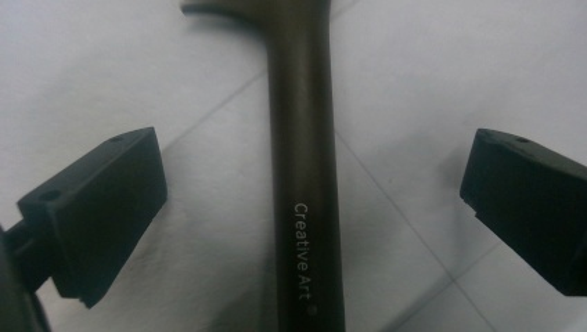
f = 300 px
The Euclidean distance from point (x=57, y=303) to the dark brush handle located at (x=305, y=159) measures 87 mm.
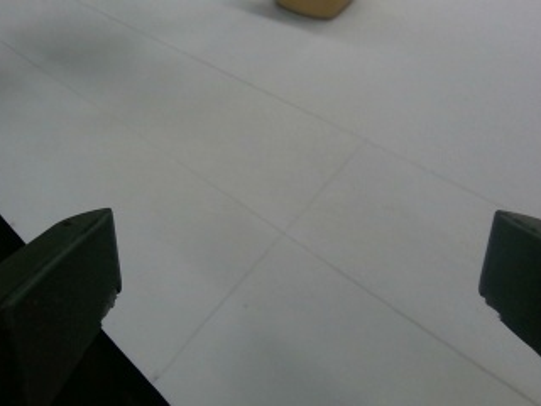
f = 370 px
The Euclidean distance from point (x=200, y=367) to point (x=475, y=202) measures 186 mm.
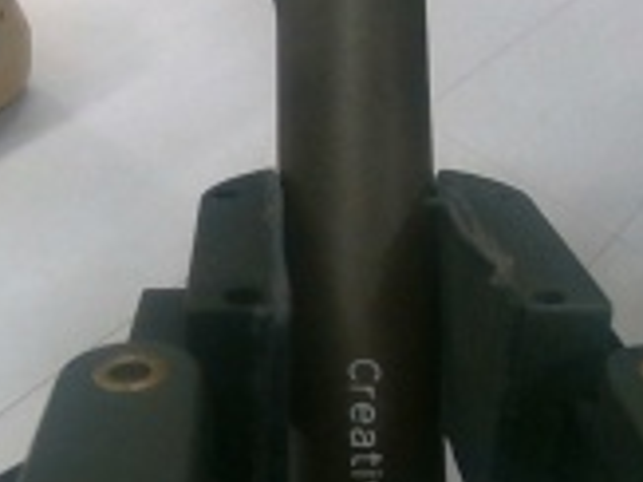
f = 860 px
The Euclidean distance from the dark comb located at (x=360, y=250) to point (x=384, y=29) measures 27 mm.
